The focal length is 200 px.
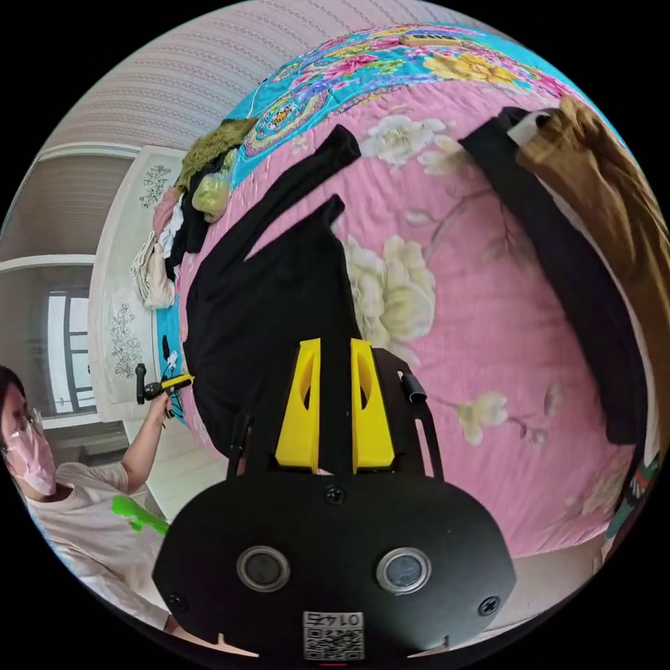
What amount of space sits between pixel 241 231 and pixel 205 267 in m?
0.152

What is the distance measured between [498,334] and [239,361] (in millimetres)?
364

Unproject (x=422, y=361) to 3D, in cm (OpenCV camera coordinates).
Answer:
(8.4, 1.9, 17.1)

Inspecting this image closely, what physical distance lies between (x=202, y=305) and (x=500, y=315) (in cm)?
52.6

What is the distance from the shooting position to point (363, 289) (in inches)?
8.03

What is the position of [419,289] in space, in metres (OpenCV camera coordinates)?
(0.082, -0.049, 0.169)

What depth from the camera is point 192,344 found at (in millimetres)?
450

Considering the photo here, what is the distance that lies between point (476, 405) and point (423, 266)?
0.136m

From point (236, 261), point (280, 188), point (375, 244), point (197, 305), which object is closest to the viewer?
point (375, 244)

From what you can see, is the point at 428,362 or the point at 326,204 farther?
the point at 326,204

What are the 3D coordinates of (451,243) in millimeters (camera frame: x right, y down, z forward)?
(110, -90, 148)

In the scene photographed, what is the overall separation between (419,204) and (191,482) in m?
1.750

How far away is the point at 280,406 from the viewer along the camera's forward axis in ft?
0.250

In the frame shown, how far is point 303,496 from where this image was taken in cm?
4.3

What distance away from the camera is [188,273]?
52.8cm

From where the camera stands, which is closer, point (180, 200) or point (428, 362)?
point (428, 362)

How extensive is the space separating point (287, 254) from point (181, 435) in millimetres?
1408

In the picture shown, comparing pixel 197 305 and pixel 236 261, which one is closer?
pixel 236 261

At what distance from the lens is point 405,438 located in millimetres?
63

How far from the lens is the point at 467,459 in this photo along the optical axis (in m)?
0.142

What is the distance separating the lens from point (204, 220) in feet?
1.342

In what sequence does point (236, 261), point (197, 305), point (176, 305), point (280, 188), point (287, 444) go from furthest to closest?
point (176, 305)
point (197, 305)
point (236, 261)
point (280, 188)
point (287, 444)

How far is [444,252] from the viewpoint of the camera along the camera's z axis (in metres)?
0.153
